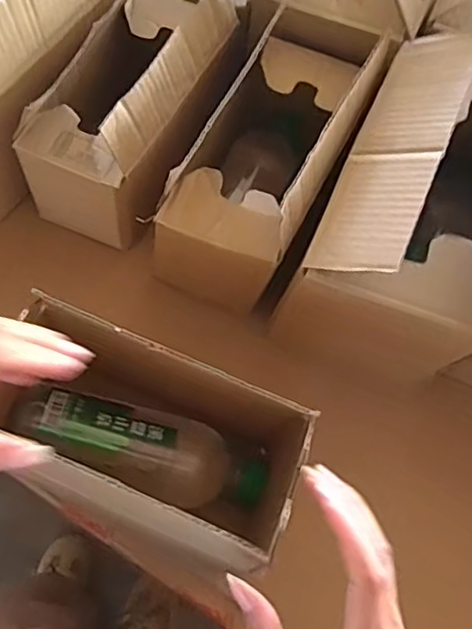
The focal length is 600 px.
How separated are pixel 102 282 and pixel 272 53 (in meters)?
0.263

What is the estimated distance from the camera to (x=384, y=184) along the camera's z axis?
419mm

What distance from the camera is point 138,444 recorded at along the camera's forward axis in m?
0.458

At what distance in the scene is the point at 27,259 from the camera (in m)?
0.574

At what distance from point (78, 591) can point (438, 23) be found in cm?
106.4

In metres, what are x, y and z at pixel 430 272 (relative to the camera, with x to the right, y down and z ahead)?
(0.130, -0.032, 0.436)

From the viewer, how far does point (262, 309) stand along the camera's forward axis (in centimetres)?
55.3

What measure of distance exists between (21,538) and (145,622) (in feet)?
0.913

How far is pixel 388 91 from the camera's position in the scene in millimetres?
469

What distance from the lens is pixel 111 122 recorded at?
41.9cm

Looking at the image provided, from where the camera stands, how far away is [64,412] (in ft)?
1.474

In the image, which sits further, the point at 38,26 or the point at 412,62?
the point at 412,62

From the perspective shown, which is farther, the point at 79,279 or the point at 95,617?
the point at 95,617

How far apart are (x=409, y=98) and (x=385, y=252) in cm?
14.1

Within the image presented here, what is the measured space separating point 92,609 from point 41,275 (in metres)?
0.775

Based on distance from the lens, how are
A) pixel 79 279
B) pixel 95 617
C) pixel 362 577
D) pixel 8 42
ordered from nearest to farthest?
1. pixel 362 577
2. pixel 8 42
3. pixel 79 279
4. pixel 95 617

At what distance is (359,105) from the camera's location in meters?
0.471

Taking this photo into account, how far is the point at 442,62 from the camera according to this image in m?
0.455

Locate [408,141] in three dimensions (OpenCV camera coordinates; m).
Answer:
(0.118, -0.122, 0.431)

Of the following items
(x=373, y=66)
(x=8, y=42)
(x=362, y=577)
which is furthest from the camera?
(x=373, y=66)

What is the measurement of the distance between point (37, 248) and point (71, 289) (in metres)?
0.054

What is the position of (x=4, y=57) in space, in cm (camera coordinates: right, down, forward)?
(-17.2, -19.2, 41.1)

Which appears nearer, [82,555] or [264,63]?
[264,63]
